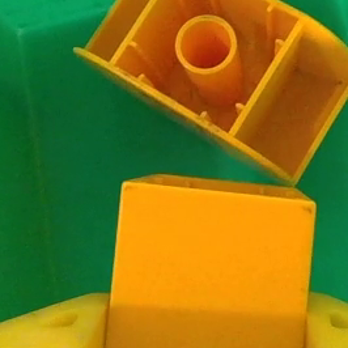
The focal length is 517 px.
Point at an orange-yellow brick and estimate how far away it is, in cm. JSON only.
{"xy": [209, 296], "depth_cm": 8.0}
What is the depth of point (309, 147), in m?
0.123
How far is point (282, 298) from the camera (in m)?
0.079
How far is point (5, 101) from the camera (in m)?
0.146
